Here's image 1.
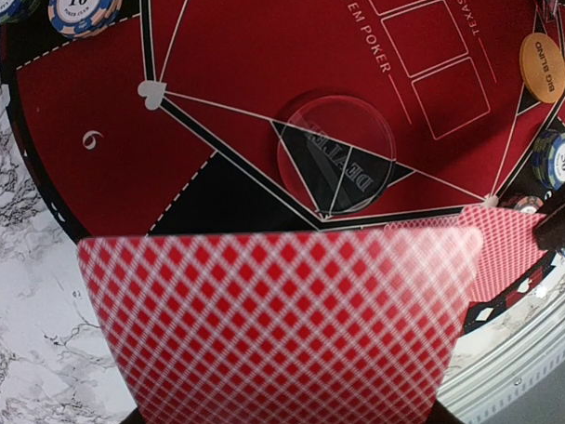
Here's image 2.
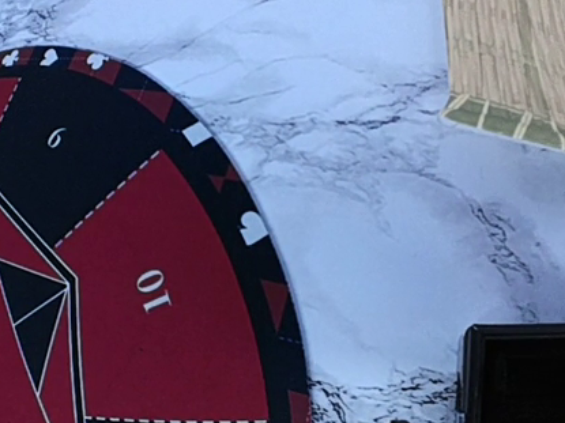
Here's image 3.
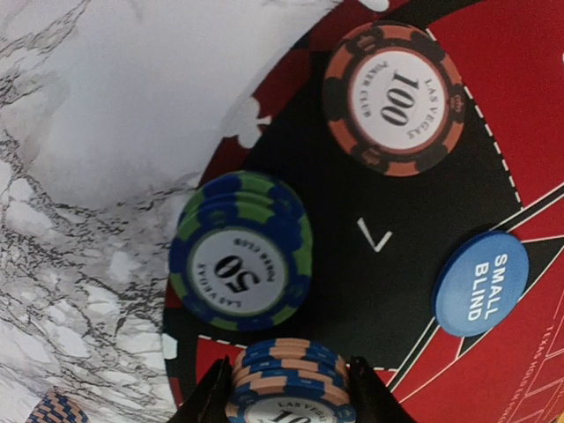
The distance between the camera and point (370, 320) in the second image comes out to 18.7 cm.
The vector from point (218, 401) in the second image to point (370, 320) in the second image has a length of 7.2 cm.
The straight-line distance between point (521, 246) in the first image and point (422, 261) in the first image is 11.5 cm.
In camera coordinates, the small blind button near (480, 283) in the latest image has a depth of 9.9 cm.
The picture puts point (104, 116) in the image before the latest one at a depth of 24.6 cm.
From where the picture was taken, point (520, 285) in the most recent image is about 10.1 cm away.
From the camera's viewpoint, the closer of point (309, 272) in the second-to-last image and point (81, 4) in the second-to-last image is point (309, 272) in the second-to-last image.
